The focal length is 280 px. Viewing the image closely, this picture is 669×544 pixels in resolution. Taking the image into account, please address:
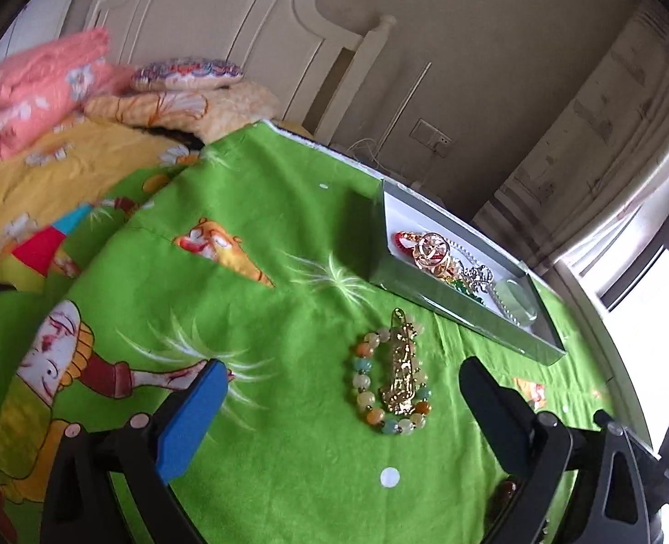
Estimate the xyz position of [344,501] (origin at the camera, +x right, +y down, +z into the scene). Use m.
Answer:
(0.003, 0.108, 0.100)

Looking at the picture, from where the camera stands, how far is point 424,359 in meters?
0.191

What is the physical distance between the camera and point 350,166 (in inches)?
16.22

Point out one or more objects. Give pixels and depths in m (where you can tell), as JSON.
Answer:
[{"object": "box", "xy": [441, 296], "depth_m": 0.223}, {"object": "pastel bead bracelet", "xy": [368, 379]}, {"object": "gold figure pendant", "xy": [401, 370], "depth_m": 0.167}, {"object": "green bedspread", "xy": [277, 237], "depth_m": 0.213}]

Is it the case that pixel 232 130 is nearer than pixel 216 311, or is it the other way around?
pixel 216 311

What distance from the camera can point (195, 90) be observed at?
0.594 meters

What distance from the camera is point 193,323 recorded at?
13.4 cm

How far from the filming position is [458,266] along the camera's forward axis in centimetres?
29.8

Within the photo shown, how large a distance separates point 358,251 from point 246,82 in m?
0.899

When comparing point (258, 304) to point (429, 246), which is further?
point (429, 246)

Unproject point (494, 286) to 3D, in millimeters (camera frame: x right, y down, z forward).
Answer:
(216, 18, 337)

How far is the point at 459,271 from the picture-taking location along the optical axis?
0.294m

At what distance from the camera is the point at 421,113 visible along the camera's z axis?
91.8 cm

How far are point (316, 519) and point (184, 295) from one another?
13.4 centimetres

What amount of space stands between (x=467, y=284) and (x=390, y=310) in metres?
0.135

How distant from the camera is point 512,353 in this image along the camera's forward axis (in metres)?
0.252

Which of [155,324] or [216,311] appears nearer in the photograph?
[155,324]

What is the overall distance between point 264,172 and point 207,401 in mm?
244
